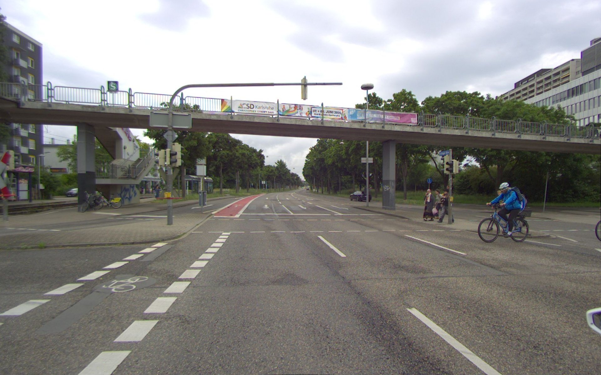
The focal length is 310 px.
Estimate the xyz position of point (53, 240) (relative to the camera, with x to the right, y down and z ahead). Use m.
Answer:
(-6.37, 1.25, 7.88)

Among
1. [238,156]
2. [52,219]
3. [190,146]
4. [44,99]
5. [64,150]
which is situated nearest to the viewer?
[52,219]

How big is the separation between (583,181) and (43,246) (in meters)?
49.2

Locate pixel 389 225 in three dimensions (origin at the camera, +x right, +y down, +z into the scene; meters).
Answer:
(3.47, 1.38, 12.36)

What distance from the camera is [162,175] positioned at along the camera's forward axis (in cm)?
1211

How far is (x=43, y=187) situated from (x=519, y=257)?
136 ft

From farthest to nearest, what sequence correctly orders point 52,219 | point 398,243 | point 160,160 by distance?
point 52,219
point 160,160
point 398,243

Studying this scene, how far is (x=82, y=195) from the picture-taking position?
18.3 meters

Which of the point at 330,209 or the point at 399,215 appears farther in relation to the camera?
the point at 330,209

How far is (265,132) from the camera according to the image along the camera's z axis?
21327mm

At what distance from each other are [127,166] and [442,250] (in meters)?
21.7

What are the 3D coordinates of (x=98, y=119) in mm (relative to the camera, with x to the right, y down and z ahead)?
(-12231, -4033, 18467)

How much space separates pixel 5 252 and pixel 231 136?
42.6m

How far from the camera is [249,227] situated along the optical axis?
1089cm

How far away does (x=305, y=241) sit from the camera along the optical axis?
850 cm

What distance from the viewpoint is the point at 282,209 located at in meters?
19.9

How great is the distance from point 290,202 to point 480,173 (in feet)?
103

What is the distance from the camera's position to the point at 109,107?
17367 millimetres

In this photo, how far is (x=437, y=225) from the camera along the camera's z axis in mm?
12662

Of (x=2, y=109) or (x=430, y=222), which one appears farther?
(x=2, y=109)

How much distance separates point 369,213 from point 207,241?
11.7m

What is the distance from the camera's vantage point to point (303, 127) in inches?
810

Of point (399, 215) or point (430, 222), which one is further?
point (399, 215)
